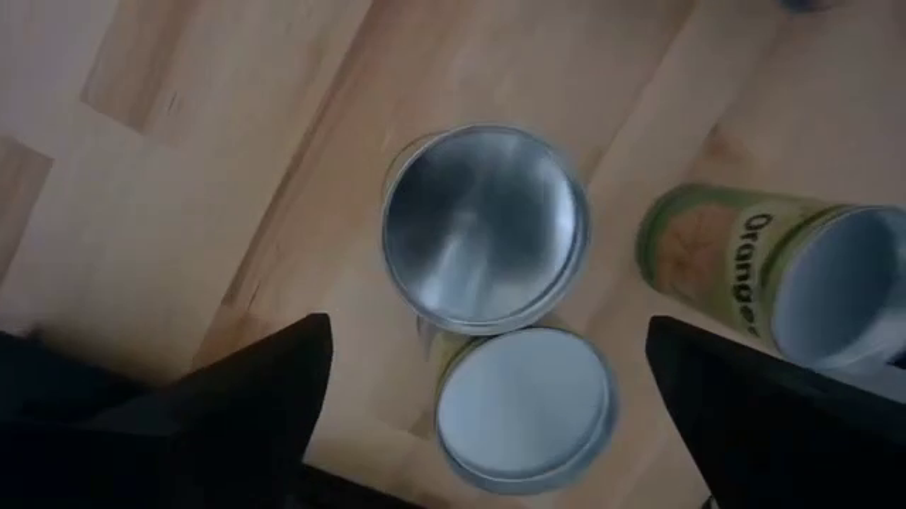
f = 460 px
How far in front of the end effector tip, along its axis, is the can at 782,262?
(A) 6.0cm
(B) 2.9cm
(A)
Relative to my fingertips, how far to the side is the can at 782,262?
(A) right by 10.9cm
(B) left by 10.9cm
(A)
